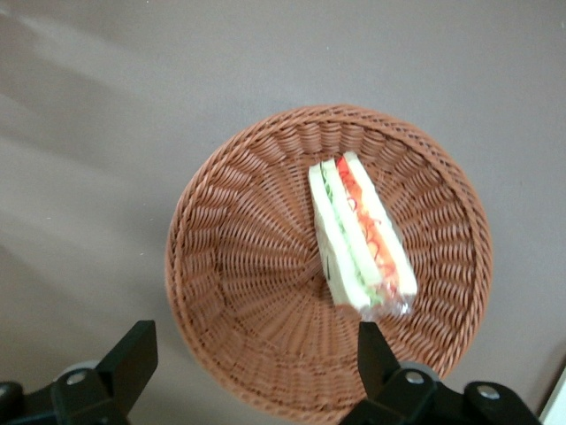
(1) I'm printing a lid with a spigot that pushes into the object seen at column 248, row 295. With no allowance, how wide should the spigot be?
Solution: 10.6 inches
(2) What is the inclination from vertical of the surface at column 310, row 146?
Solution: 30°
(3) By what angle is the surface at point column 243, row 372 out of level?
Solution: 55°
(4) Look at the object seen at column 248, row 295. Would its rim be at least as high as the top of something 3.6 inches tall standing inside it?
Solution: No
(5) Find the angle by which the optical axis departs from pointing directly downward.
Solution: 4°
